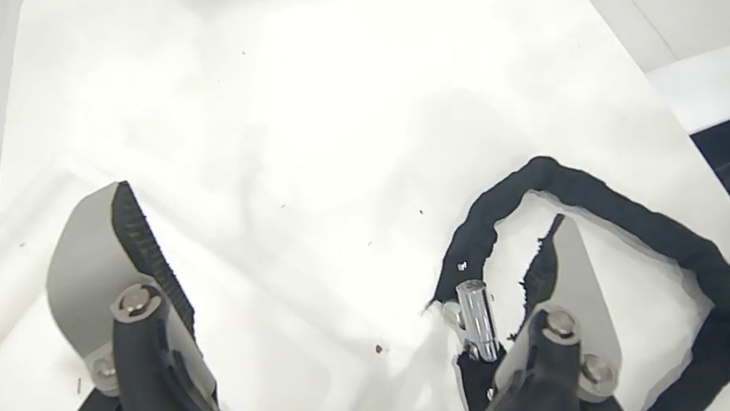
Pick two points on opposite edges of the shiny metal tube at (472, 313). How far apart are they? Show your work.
True span ≈ 4.9 cm
Edge pixels: (465, 282), (485, 361)
Span in pixels = √((485 - 465)² + (361 - 282)²) = 81 px
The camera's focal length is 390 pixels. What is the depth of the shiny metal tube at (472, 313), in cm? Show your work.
Distance from the camera = focal length · true span / span in pixels = 390 · 4.9 / 81 = 23.6 cm
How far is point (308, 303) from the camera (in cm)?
28.7
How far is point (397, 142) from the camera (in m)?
0.332
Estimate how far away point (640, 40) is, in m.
1.085
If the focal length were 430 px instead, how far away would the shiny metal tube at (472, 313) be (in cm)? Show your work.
Distance from the camera = focal length · true span / span in pixels = 430 · 4.9 / 81 = 26.0 cm
